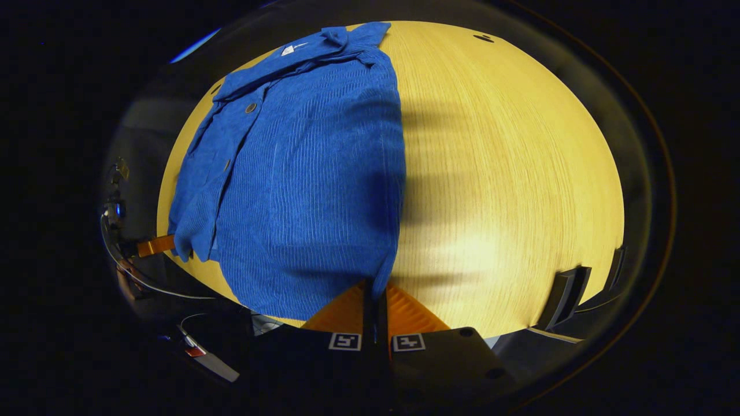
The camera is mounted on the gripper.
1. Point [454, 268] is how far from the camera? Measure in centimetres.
12.8 centimetres.
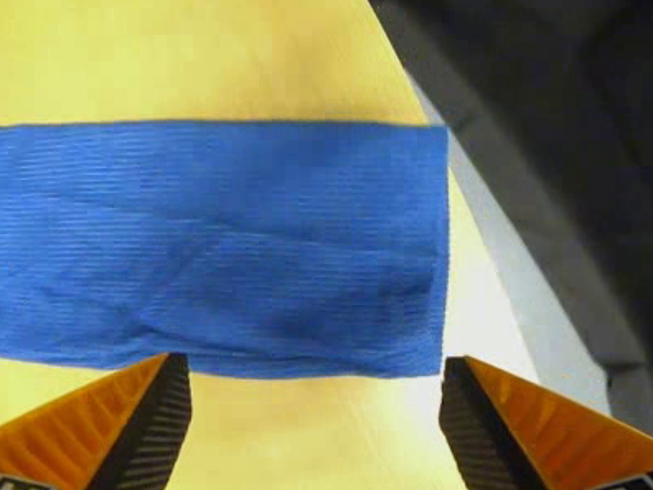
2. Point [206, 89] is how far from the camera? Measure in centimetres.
23.9 centimetres.
